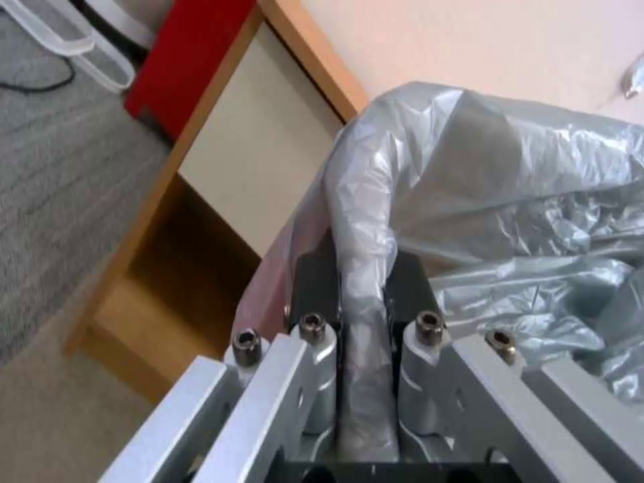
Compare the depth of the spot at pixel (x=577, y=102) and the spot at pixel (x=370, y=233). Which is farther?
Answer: the spot at pixel (x=577, y=102)
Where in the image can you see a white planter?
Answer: white planter not found
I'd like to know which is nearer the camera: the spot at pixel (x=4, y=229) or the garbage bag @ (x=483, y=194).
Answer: the garbage bag @ (x=483, y=194)
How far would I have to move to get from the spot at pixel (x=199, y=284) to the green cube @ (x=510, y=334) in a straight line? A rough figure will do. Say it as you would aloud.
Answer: not in this picture
